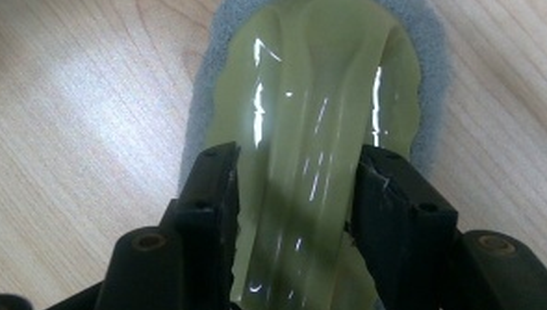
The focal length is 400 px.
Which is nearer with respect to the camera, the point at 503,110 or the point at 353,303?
the point at 353,303

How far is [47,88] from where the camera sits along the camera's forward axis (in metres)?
0.15

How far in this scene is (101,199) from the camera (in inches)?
6.08

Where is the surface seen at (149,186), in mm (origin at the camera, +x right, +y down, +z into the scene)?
(-48, 12, 153)

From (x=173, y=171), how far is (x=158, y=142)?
0.01 metres

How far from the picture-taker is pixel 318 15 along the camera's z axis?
0.293 ft

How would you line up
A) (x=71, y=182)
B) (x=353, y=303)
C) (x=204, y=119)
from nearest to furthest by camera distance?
(x=353, y=303), (x=204, y=119), (x=71, y=182)

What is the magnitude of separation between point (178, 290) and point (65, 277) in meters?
0.12

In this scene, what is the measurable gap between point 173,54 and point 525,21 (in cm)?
12.5

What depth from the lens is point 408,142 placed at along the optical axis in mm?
101

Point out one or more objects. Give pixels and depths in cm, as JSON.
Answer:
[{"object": "green-topped sponge", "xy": [310, 179], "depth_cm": 8.7}]

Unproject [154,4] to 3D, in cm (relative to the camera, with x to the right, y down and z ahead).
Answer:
(-4.4, -5.6, 14.8)

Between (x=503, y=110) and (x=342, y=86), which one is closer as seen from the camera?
(x=342, y=86)

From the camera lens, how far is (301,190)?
3.44 inches

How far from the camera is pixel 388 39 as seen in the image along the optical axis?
0.307 ft

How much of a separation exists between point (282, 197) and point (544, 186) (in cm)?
11.1

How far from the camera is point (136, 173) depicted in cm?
15.3

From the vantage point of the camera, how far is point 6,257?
0.16 m
